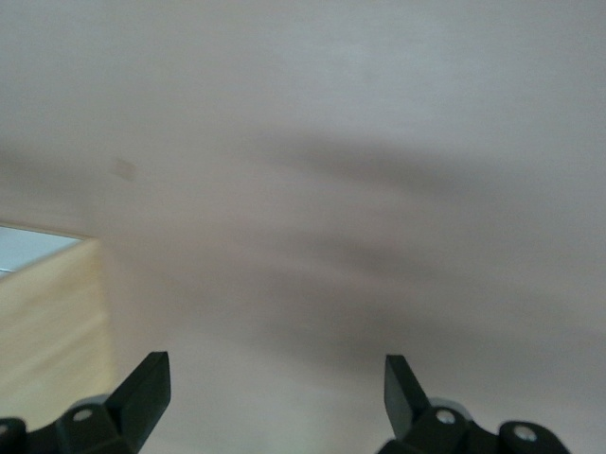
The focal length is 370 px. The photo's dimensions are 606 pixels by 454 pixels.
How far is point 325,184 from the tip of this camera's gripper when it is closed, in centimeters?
26.8

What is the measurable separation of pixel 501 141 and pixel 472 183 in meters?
0.049

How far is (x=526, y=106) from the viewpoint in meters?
0.344

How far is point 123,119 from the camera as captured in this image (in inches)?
16.93

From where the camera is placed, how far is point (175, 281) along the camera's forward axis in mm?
491

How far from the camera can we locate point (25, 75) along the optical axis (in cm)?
43.7

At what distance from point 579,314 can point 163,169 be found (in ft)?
1.643

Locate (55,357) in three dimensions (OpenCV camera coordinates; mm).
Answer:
(-316, 164, 458)

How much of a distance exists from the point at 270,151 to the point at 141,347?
14.19 inches

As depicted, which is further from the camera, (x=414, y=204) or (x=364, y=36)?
(x=414, y=204)

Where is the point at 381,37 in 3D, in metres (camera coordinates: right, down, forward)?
(0.073, -0.184, 0.349)

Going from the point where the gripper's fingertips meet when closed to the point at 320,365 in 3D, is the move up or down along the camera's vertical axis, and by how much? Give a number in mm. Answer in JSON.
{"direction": "down", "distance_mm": 123}

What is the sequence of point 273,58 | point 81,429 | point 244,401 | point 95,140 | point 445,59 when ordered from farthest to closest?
point 244,401, point 95,140, point 273,58, point 445,59, point 81,429

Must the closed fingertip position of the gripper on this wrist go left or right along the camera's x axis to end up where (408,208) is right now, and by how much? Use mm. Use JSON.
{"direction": "right", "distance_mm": 123}

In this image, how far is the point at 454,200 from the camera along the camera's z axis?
38.5 centimetres

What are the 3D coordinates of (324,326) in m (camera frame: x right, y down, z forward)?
(0.024, 0.125, 0.467)

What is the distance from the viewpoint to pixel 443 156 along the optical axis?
373 millimetres

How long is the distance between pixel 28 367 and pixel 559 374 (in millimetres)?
619

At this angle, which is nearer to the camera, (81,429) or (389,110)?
(81,429)

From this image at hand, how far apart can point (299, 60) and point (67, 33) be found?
270 mm

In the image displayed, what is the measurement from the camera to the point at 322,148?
39.5 centimetres

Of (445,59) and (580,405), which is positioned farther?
(580,405)

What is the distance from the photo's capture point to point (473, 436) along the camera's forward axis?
4.00 inches

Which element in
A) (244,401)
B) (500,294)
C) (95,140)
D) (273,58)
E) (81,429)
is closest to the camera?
(81,429)

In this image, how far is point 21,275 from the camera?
1.291 feet

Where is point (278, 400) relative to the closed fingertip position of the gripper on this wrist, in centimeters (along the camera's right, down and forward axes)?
(-2.7, 18.7, 35.9)

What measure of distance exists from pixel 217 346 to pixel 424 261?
30.5cm
